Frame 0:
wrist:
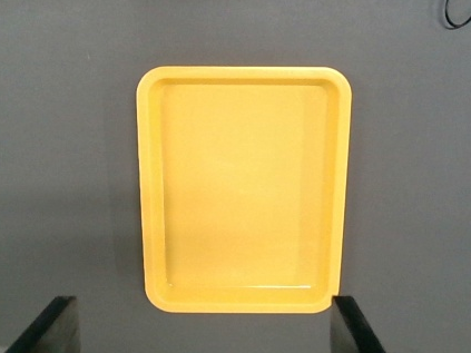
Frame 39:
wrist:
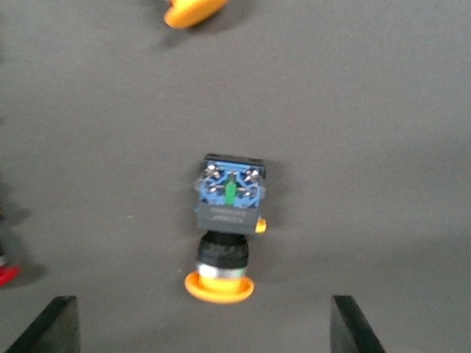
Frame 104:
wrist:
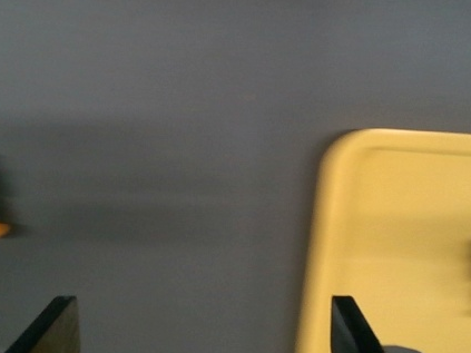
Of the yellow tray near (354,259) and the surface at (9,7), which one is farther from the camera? yellow tray near (354,259)
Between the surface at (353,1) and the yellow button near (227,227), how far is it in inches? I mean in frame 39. 5.6
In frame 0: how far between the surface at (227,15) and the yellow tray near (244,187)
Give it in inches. 8.8
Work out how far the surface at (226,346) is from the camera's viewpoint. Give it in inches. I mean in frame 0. 25.6
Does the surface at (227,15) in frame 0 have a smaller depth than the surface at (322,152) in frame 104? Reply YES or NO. NO
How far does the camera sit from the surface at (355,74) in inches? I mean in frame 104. 13.8
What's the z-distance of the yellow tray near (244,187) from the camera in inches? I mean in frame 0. 23.0
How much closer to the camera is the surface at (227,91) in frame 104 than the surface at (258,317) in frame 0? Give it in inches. 11.1
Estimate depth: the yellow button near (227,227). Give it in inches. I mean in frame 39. 9.2
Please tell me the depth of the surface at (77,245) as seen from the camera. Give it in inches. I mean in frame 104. 15.8
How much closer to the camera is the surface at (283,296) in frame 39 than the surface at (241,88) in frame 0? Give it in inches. 11.0
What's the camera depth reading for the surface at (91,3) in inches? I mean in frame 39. 9.4
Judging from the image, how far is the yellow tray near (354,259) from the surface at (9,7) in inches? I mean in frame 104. 14.4
